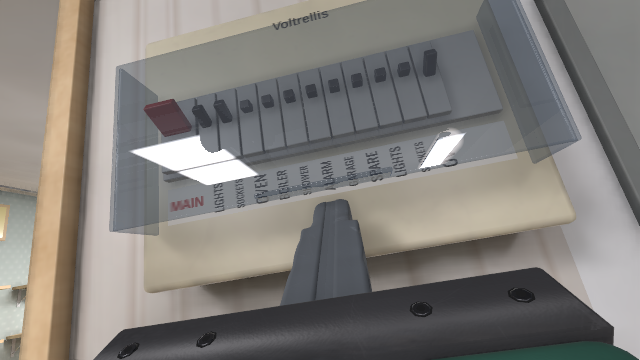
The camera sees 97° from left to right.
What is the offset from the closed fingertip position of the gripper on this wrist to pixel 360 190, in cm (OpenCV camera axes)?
(2.1, -1.7, 3.0)

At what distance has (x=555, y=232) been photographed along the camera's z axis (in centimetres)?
25.2

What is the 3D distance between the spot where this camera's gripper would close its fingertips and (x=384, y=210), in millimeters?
44

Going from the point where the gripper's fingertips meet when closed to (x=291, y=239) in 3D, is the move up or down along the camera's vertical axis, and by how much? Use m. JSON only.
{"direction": "down", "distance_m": 0.020}

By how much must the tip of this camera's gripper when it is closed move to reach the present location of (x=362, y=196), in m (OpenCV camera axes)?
(0.022, -0.012, 0.029)

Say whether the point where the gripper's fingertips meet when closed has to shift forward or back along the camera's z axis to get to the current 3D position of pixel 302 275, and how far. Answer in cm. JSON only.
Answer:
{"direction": "back", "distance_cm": 8.0}

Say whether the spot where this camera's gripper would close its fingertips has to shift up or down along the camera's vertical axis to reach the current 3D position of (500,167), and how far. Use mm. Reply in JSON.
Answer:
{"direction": "up", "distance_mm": 33}

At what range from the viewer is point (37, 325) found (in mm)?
283

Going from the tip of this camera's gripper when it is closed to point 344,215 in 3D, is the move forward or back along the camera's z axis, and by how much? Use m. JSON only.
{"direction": "back", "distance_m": 0.031}

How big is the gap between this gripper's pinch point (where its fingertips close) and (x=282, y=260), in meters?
0.057

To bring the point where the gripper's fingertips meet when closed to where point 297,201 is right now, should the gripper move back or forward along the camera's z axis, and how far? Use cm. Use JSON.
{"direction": "forward", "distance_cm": 3.5}

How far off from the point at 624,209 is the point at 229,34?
389mm

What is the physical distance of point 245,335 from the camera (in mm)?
66

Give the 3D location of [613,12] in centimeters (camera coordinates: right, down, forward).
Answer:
(37.8, -21.6, 36.7)

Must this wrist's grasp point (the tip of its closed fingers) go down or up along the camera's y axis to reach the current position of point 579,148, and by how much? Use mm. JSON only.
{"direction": "up", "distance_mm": 54}

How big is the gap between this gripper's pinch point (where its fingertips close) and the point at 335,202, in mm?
15

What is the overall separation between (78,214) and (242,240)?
248 millimetres

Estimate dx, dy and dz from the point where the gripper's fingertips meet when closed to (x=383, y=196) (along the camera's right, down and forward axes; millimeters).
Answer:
(37, -12, 26)

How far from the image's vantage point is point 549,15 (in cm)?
29.5

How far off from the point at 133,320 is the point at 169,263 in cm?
12.7
